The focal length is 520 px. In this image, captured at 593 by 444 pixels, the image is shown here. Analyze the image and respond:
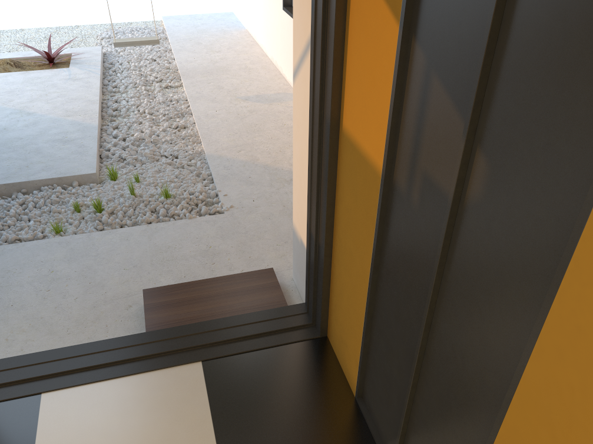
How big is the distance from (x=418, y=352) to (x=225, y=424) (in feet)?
3.04

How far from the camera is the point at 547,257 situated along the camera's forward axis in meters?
0.92

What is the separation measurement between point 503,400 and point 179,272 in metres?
2.22

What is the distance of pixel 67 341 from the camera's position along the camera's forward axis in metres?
2.52

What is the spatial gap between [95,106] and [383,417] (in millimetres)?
4180

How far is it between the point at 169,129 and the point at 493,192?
4.05 m

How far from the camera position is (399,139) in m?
1.43

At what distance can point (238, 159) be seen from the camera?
164 inches

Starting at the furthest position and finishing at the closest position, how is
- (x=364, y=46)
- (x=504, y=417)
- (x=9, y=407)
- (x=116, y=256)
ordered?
1. (x=116, y=256)
2. (x=9, y=407)
3. (x=364, y=46)
4. (x=504, y=417)

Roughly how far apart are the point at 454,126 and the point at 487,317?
1.39 ft

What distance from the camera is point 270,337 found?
236 centimetres

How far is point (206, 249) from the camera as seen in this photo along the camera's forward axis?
317 cm

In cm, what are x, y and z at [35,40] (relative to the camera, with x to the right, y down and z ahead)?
(-349, -242, 719)

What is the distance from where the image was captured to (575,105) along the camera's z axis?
82 centimetres

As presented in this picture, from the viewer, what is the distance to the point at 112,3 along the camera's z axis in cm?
1206

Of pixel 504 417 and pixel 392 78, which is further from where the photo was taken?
pixel 392 78

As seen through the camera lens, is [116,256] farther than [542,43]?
Yes

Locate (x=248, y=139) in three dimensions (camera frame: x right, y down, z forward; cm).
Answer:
(-41, -69, 449)

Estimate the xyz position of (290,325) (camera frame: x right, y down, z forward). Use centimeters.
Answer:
(-3, 49, 242)

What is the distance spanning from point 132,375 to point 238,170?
7.02ft

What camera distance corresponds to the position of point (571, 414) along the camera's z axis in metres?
0.87

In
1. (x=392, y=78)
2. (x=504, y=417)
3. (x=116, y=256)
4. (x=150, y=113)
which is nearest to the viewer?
(x=504, y=417)

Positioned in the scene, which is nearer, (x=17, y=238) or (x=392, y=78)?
(x=392, y=78)
